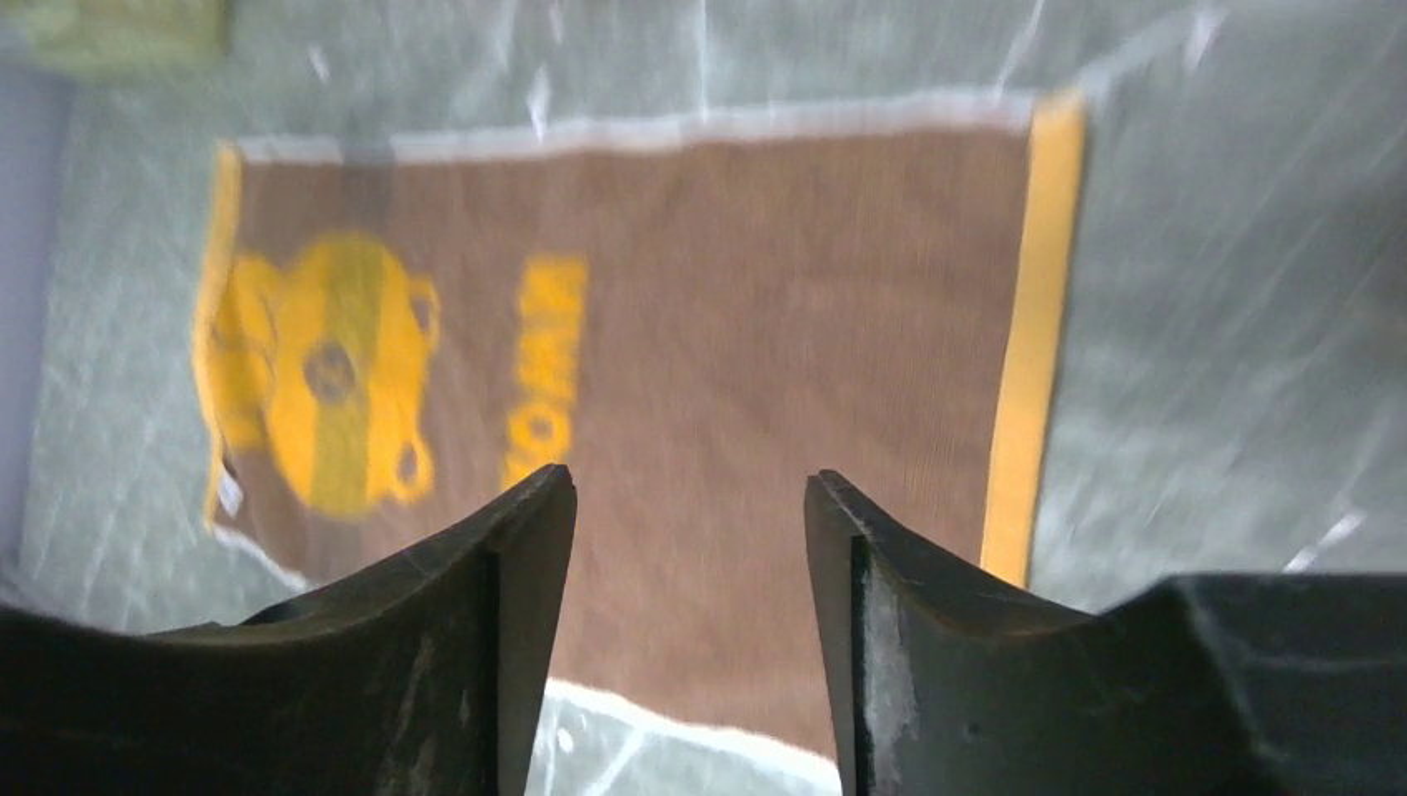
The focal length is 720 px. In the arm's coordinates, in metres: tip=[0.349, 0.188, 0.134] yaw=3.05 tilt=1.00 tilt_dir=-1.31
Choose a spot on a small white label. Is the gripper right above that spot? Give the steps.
Small white label: pixel (231, 496)
Spot straight below the gripper: (871, 458)
Error right in the picture ≈ -0.416 m
Error up in the picture ≈ -0.032 m
Picture right, in the arm's axes = (cos(yaw), sin(yaw)) = (cos(3.05), sin(3.05)) = (-0.996, 0.091)
Picture up, in the arm's axes = (-sin(yaw), cos(yaw)) = (-0.091, -0.996)
Move = error right · picture right + error up · picture up = -0.416 · (-0.996, 0.091) + (-0.032) · (-0.091, -0.996) = (0.417, -0.006) m
Target = tip + move = (0.349, 0.188) + (0.417, -0.006) = (0.766, 0.182) m
Distance to move = √(0.417² + (-0.006)²) = 0.417 m
Lined up (within 0.02 m)? 0.417 ≥ 0.02, so no
